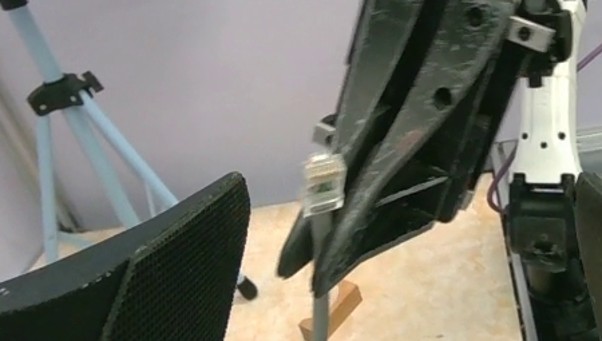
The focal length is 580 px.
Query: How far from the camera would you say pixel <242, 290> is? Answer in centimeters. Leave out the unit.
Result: 75.4
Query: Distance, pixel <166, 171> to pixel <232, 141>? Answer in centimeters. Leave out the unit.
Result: 12.8
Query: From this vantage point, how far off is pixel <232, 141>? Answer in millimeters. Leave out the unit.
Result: 934
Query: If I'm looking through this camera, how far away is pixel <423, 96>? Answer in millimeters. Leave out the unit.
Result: 207
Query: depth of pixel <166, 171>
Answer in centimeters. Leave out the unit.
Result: 98.8
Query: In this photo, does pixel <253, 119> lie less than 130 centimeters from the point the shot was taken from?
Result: Yes.
